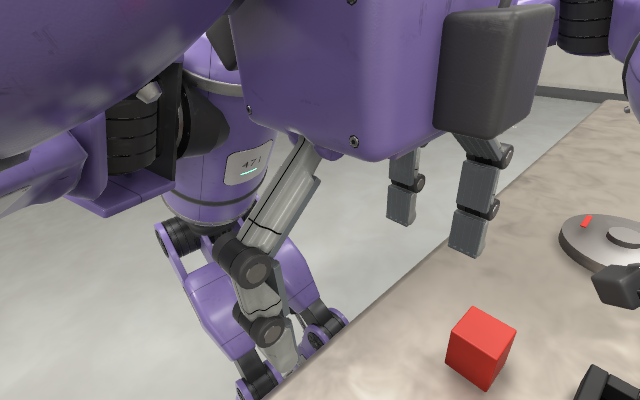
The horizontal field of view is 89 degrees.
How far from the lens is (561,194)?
0.68m

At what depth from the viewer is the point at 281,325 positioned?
0.14 meters

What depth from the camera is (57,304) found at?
163.3 centimetres

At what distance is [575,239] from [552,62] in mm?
4473

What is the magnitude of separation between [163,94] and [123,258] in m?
1.84

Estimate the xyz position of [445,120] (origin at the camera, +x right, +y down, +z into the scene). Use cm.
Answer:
(4.2, -2.6, 10.9)

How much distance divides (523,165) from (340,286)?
6.225ft

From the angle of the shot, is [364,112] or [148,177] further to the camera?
[148,177]

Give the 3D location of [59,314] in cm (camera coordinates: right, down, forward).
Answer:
(-125.0, 54.9, 157.6)

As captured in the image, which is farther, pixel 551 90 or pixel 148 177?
pixel 551 90

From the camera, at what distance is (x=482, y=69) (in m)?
0.09

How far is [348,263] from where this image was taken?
1.74 m

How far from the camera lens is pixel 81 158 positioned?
0.28m

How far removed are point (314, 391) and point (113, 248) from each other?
2.05 meters

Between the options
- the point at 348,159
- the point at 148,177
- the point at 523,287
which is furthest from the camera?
the point at 348,159

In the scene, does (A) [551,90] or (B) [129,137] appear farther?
(A) [551,90]

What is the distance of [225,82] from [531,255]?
0.54 meters

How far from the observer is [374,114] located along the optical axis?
3.75 inches

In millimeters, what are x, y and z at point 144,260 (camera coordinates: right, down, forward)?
(-1005, 346, 1881)

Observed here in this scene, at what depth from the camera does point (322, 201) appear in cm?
230.4

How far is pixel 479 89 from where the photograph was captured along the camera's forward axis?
97 mm

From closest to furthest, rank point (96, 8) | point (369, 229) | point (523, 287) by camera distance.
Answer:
point (96, 8) < point (523, 287) < point (369, 229)

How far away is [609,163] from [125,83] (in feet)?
3.36
